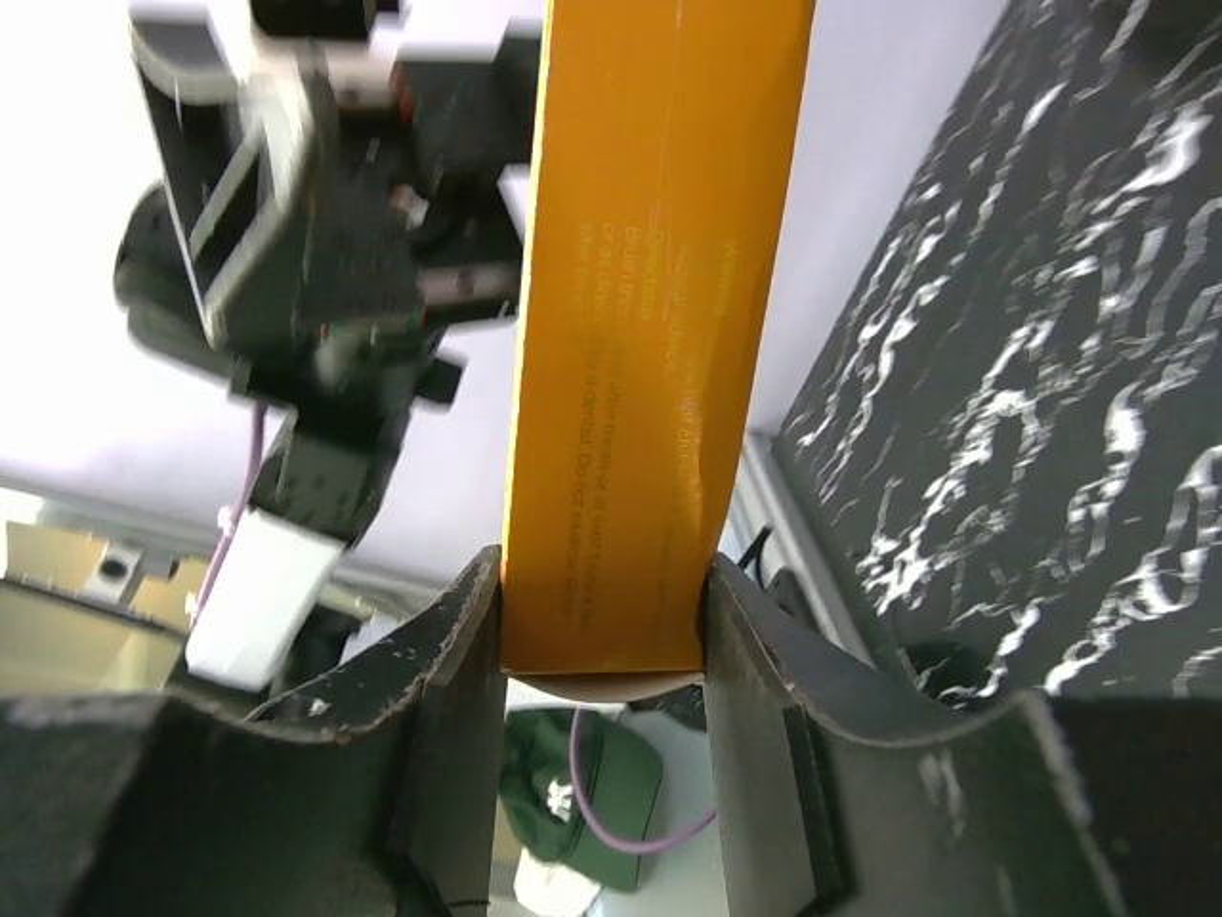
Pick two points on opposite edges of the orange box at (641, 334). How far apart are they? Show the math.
Real size ~ 3.5 cm
Endpoints: (522, 325), (756, 344)
Size in the image = sqrt((756 - 522)**2 + (344 - 325)**2) = 235 px
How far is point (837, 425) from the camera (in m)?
0.596
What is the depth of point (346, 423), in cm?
33.0
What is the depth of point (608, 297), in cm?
10.9
